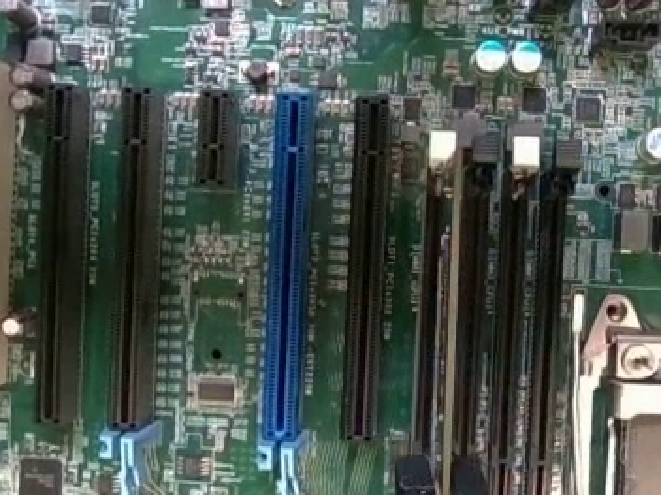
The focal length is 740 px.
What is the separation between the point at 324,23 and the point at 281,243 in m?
0.061

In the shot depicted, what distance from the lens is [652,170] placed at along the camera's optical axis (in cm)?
19.4

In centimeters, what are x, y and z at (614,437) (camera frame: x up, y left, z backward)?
(-5.0, -7.5, -19.0)

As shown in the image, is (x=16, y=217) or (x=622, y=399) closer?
(x=622, y=399)

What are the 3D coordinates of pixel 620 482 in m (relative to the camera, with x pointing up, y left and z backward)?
(-0.063, -0.078, -0.191)

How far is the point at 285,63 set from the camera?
8.00 inches

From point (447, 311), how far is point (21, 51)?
13.4 centimetres

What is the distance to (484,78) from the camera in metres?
0.198

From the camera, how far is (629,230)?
0.190 m

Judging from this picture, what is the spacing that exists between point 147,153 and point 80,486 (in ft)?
0.306

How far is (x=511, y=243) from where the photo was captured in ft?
0.632

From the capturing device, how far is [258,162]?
0.203 meters

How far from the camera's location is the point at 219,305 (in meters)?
0.204

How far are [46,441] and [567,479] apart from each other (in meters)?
0.143

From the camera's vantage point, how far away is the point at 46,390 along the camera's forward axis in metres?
0.197

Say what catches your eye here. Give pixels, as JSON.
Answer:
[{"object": "ram", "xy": [451, 373]}]
